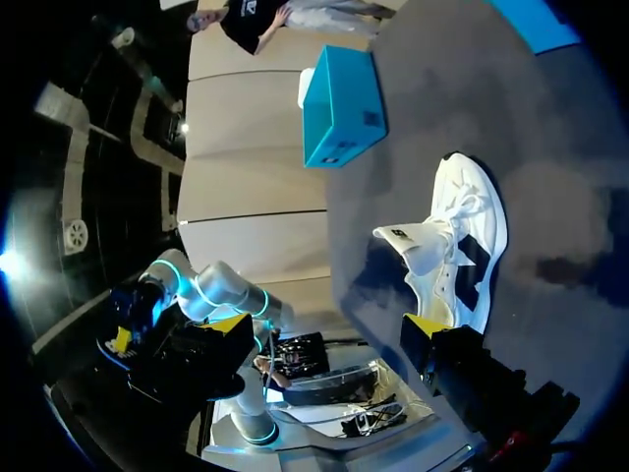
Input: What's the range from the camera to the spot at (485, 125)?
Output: That's 197 mm.
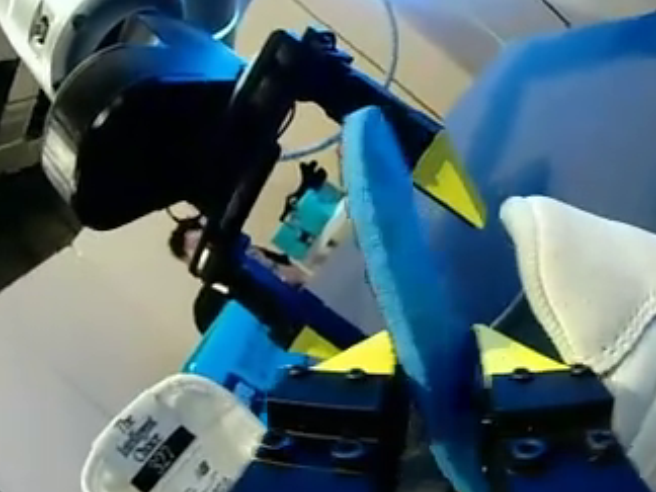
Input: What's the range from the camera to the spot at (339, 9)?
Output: That's 1885 mm.
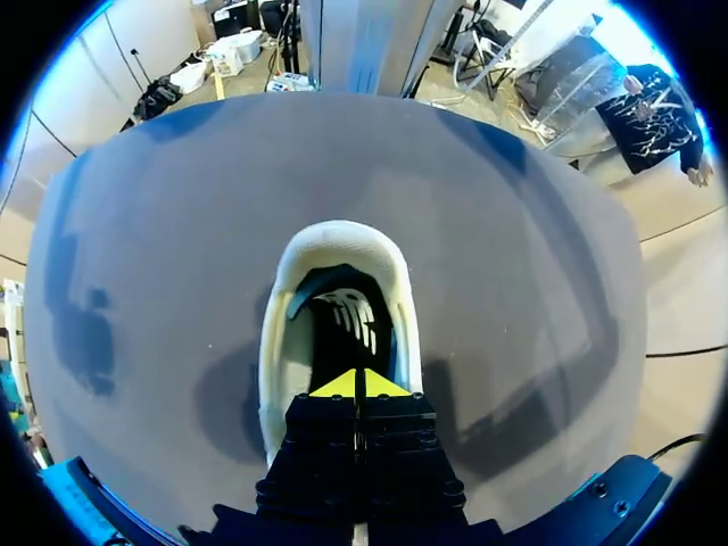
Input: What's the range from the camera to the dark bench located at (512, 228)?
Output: That's 228 mm.
